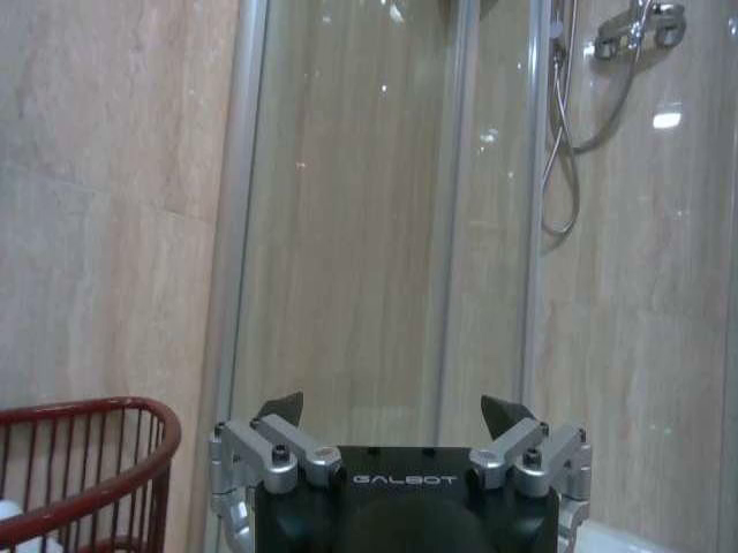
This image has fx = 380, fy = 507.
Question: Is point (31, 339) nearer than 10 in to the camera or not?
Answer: no

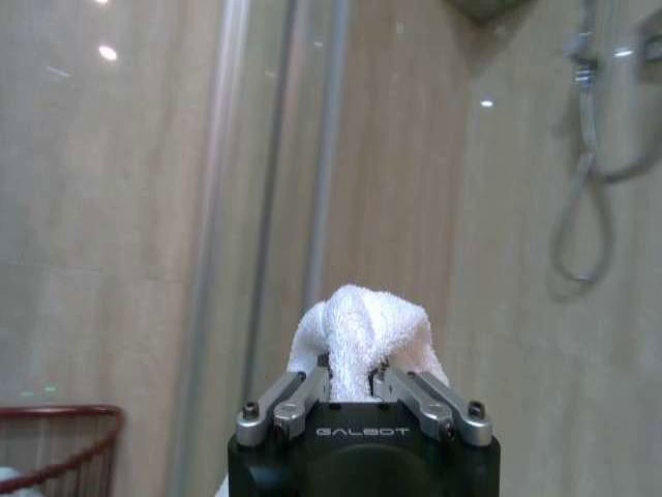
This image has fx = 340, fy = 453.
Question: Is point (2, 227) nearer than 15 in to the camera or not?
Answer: no

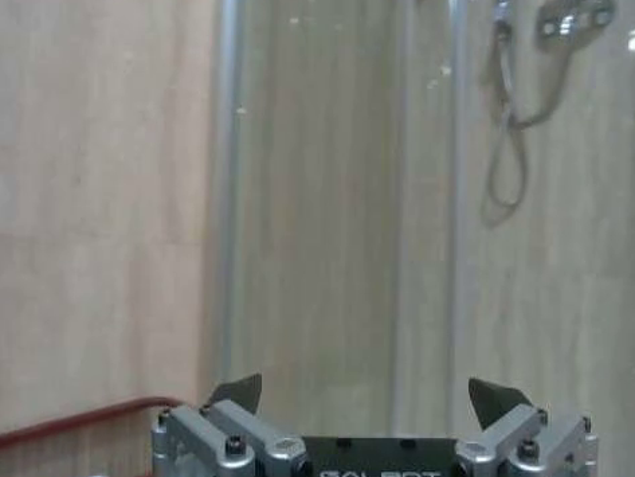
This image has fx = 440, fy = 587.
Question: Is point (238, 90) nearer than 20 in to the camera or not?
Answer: no

